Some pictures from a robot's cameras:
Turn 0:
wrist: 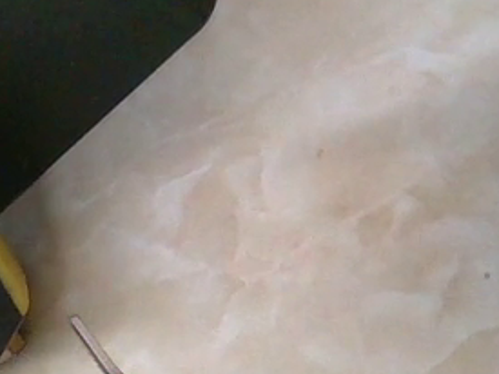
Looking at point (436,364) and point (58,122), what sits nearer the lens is point (436,364).
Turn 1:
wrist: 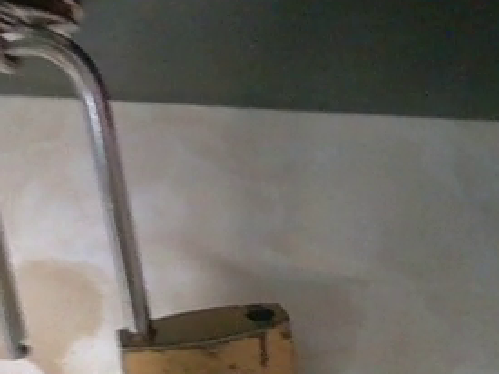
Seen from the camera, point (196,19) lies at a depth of 4.0 inches.
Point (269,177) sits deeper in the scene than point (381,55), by 1.6 inches.
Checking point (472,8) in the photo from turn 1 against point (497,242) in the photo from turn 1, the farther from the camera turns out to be point (497,242) in the photo from turn 1.
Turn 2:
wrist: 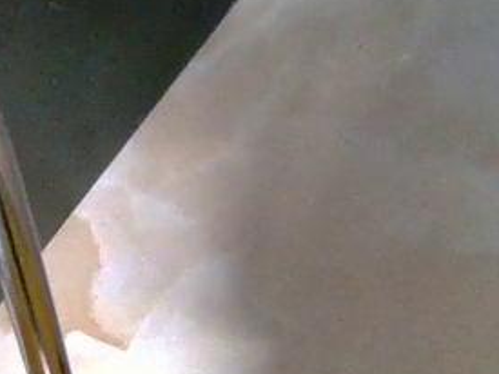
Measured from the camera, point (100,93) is 4.1 inches away.
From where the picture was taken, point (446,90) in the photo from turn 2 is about 3.2 inches away.
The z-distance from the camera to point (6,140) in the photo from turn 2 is 2.6 inches.
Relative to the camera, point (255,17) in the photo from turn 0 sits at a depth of 7.8 inches.
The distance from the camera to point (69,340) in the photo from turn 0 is 8.6 inches.
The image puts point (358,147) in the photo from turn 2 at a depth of 3.5 inches.
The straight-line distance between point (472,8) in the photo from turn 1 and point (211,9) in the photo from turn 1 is 1.3 inches.
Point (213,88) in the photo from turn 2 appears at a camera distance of 4.1 inches.
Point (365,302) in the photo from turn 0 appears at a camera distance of 6.3 inches.
